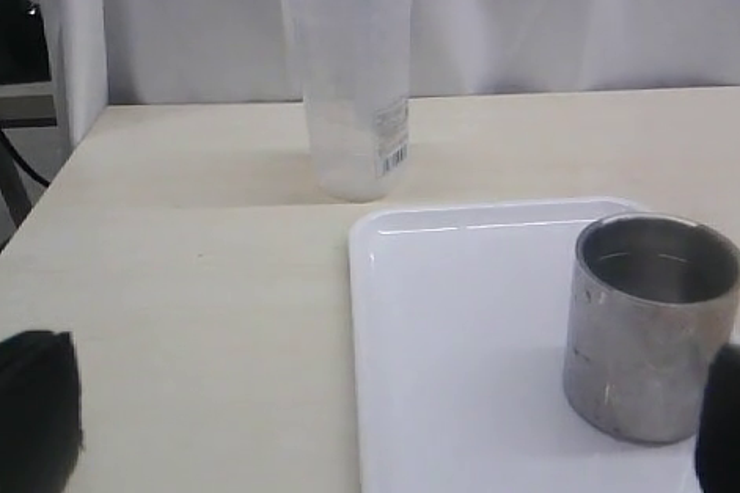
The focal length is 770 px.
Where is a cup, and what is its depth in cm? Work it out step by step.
Pixel: (654, 327)
Endpoints: (638, 441), (666, 216)
Apparent span = sqrt((666 - 638)**2 + (441 - 216)**2) = 227 px
True span ~ 10.2 cm
Depth = focal length * true span / apparent span = 770 * 10.2 / 227 = 34.6 cm
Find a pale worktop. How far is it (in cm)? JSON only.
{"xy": [200, 350], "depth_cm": 40.7}
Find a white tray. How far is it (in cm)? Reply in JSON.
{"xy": [465, 413], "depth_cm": 36.3}
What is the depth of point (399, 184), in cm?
55.3
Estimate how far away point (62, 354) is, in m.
0.113
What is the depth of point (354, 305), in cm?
42.5
